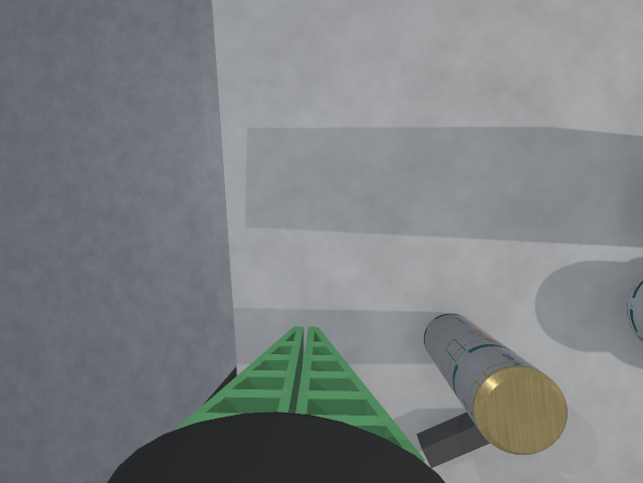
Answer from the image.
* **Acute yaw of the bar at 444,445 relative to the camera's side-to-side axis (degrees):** 27 deg
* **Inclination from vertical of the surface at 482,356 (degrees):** 0 deg
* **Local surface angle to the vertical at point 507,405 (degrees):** 90 deg
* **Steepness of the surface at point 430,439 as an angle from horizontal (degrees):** 89 deg
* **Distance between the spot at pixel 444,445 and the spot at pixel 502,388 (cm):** 15.7 centimetres
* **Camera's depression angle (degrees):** 85 deg
